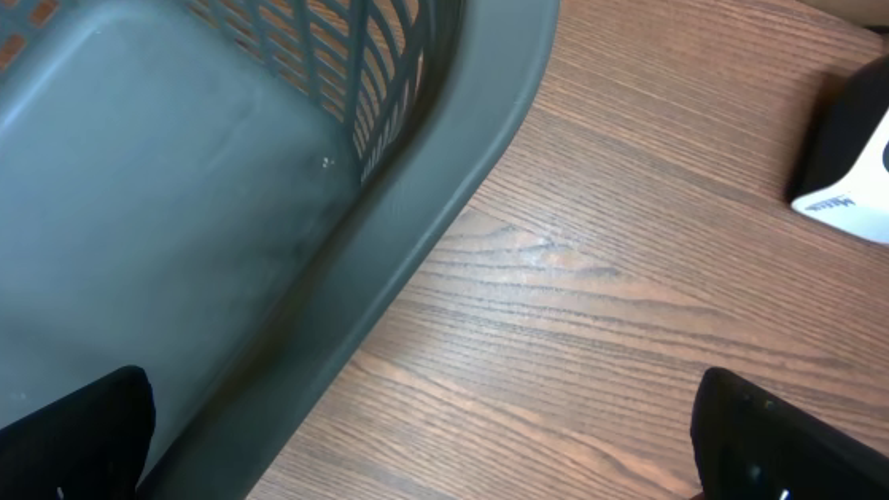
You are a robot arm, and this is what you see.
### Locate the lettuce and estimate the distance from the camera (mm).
Not in view

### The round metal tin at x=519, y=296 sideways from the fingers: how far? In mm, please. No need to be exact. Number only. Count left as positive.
Can't see any round metal tin

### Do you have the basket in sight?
Yes

